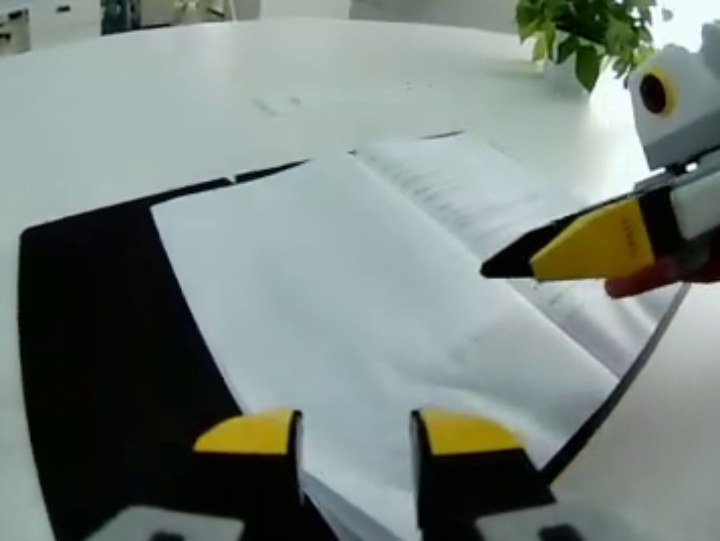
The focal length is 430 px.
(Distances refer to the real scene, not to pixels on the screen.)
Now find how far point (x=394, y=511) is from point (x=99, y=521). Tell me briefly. That's roughly 12.8 centimetres.
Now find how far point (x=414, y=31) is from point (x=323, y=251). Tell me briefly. That's roughly 100.3 centimetres.
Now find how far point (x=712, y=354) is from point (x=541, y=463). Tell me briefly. That's roughly 21.1 centimetres.
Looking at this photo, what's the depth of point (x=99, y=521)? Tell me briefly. Roughly 13.5 centimetres.
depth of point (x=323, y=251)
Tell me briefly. It's roughly 28.4 centimetres from the lens.
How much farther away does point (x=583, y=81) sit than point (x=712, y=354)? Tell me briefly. About 47.5 centimetres.
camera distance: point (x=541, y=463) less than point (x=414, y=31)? yes
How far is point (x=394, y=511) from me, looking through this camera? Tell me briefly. 16.4 centimetres from the camera.
